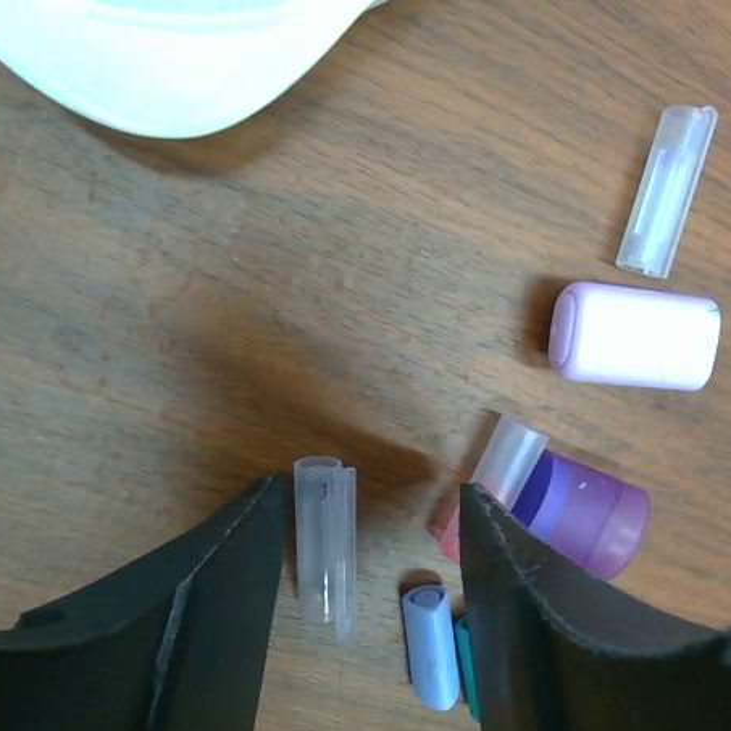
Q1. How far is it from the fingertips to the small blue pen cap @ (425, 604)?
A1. about 3 cm

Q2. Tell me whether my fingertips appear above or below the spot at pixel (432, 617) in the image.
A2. above

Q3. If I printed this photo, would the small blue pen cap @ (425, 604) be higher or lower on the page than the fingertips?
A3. lower

